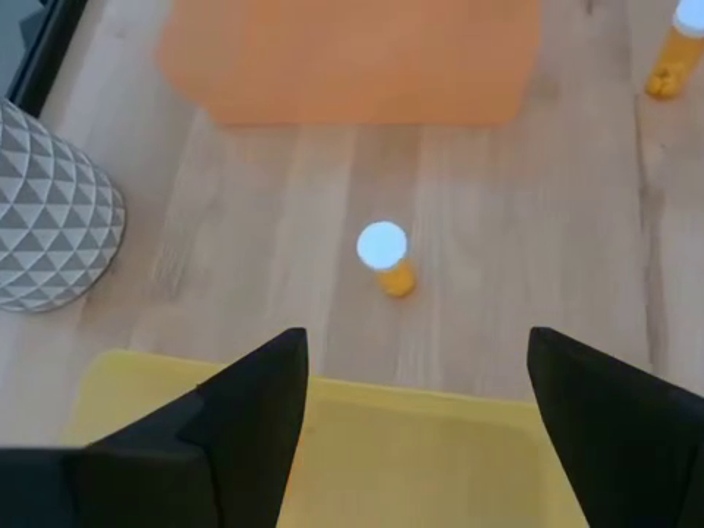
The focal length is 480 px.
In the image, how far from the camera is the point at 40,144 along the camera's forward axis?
30.6 cm

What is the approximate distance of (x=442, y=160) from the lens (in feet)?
1.07

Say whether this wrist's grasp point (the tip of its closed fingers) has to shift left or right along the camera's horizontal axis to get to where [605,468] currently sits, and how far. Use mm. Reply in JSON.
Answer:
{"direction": "right", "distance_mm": 26}

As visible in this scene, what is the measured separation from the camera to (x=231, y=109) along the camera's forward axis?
1.165 ft

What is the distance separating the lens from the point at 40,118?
44.1 centimetres

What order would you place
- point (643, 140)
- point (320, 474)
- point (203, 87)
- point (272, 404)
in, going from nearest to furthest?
1. point (272, 404)
2. point (320, 474)
3. point (643, 140)
4. point (203, 87)

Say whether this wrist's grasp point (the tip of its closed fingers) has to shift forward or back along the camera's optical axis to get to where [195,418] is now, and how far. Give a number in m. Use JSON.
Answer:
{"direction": "back", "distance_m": 0.042}

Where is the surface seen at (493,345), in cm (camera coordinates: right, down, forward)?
(8.3, 4.8, 27.3)

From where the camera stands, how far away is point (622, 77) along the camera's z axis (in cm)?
31.3

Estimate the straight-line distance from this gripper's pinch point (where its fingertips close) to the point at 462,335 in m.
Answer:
0.18

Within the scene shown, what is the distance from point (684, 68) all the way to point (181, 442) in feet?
1.12

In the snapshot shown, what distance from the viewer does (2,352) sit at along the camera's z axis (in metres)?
0.36

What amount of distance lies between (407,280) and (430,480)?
0.11m

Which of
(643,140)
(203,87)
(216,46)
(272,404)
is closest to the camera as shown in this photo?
(272,404)

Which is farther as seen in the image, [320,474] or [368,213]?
[368,213]

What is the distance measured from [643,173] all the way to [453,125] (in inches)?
4.97

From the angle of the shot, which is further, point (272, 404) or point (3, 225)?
point (3, 225)

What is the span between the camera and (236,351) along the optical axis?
0.31 m

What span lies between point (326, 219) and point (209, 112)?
0.13 meters

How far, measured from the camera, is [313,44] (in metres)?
0.39

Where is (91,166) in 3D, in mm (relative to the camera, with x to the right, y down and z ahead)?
(-188, -71, 353)

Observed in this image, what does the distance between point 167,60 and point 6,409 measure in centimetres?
26.7

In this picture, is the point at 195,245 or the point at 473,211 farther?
the point at 195,245

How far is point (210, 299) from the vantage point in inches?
13.04

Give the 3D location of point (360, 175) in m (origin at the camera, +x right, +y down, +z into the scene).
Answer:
(0.006, -0.063, 0.337)

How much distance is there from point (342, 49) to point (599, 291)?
10.45 inches

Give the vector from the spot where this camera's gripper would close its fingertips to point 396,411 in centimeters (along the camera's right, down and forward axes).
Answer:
(1.0, 6.6, 16.5)
